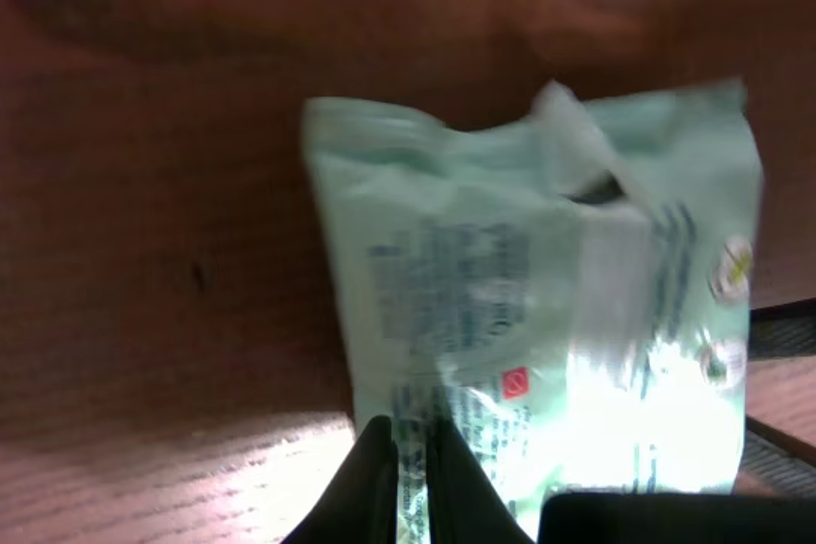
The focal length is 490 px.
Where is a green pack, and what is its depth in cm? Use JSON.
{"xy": [538, 239], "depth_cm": 8.4}
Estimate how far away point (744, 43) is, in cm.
11.0
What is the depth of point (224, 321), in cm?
9.1
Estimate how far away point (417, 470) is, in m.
0.09
